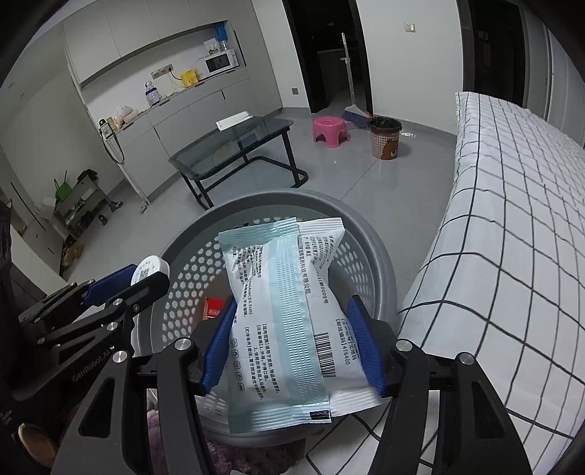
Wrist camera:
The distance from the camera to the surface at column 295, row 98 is 234.6 centimeters.
